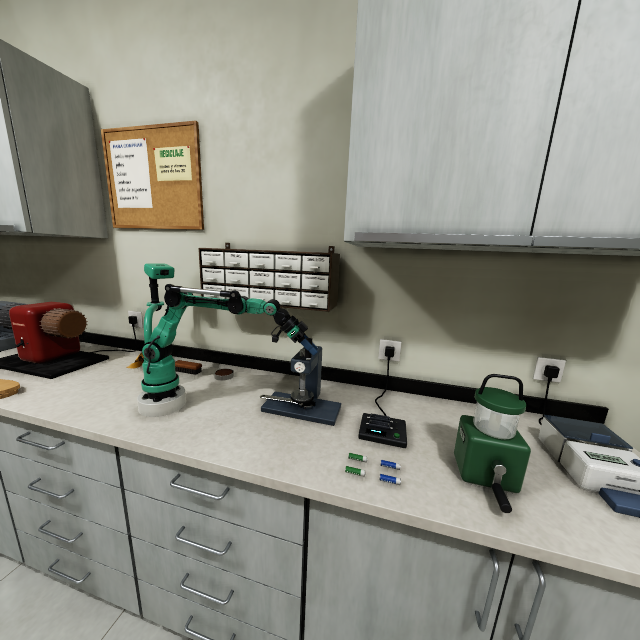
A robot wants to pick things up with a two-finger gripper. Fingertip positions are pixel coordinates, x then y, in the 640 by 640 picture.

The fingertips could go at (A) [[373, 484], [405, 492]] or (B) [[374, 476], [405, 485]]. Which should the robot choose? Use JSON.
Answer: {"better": "B", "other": "misses"}

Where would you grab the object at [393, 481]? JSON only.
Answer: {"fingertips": [[372, 477], [408, 485]]}

